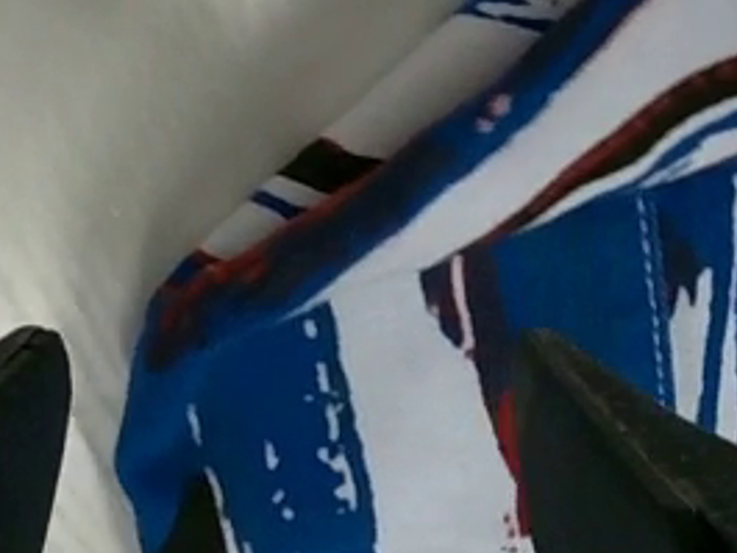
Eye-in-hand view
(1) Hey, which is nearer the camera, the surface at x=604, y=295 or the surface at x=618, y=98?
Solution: The surface at x=618, y=98.
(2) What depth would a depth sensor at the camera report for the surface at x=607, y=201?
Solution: 217 mm.
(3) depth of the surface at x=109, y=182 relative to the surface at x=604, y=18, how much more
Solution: 38 mm.
